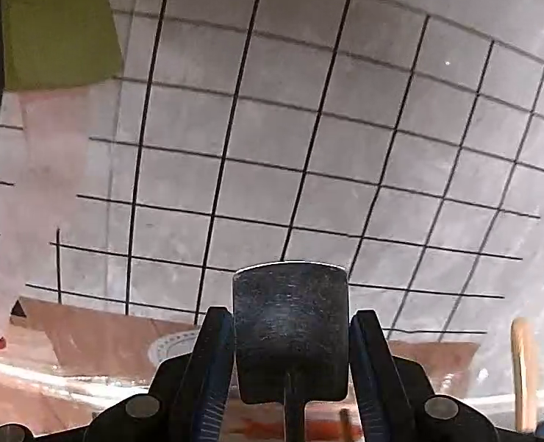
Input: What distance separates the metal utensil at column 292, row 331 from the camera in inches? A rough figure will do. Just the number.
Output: 5
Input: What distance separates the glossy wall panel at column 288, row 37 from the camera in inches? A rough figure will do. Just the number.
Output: 8
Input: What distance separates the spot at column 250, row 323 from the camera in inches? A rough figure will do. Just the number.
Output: 5
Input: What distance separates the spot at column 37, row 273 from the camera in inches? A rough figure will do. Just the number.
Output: 9
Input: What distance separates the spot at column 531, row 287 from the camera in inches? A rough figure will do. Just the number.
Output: 11
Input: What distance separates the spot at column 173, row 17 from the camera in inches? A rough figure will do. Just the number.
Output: 7
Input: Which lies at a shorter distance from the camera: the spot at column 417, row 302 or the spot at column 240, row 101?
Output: spot at column 240, row 101
